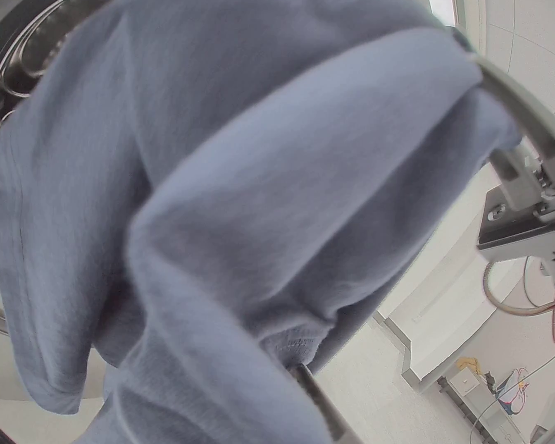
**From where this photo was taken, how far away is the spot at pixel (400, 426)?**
That's 28.0 inches.

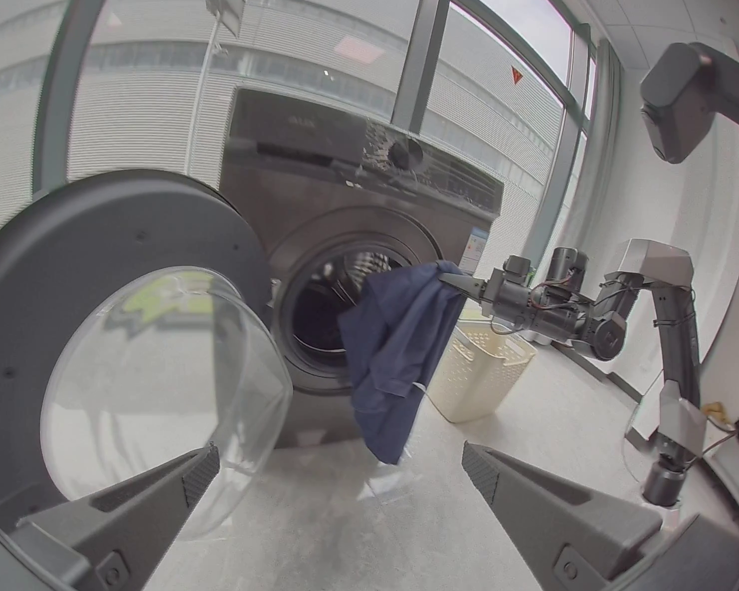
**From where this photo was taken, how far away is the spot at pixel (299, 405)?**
That's 23.1 inches.

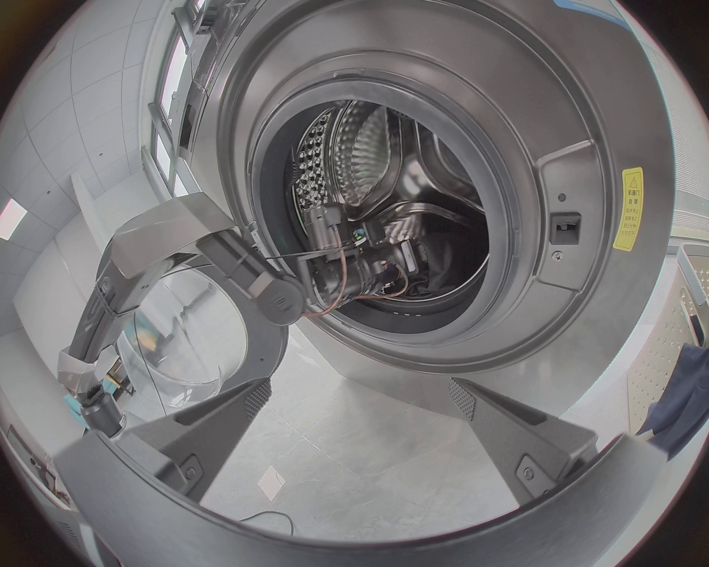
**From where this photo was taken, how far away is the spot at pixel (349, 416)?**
That's 19.2 inches.

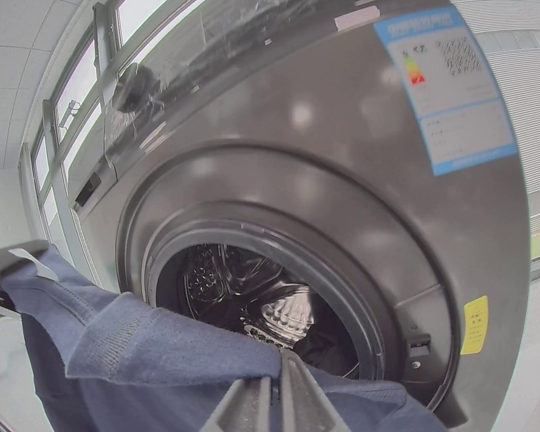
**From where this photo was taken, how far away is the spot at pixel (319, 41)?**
That's 5.0 inches.

